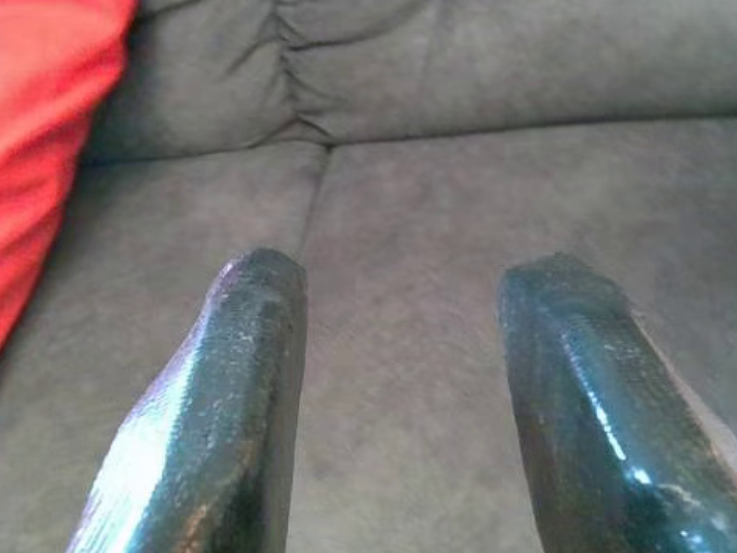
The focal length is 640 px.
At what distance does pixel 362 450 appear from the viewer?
363mm

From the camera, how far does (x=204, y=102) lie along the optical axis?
21.97 inches

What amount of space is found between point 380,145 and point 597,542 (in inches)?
19.97

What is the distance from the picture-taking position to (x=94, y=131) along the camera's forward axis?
0.571 meters

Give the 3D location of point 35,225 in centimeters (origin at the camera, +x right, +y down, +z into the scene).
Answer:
(-24.6, -3.8, 45.8)

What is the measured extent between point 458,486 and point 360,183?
268 millimetres

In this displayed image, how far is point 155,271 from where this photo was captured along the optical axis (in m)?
0.479

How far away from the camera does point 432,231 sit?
0.454 meters

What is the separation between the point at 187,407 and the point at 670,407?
1.81 inches

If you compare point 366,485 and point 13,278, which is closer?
point 366,485

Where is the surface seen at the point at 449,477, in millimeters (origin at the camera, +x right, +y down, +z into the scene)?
(43, 106, 343)

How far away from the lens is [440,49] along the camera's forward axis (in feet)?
1.633

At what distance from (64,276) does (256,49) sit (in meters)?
0.248

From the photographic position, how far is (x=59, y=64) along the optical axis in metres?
0.472

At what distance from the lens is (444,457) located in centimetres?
34.9

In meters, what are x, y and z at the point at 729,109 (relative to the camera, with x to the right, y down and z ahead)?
(0.279, -0.129, 0.480)

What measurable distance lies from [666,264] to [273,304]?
1.213 feet

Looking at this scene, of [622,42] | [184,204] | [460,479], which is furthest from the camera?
[184,204]

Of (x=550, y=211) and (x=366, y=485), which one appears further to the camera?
(x=550, y=211)

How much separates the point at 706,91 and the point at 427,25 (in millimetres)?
219

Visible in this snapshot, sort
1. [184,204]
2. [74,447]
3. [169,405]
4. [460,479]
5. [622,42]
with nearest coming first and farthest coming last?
[169,405] < [460,479] < [74,447] < [622,42] < [184,204]

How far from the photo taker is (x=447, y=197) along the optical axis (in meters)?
0.477

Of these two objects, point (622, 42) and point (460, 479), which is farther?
point (622, 42)
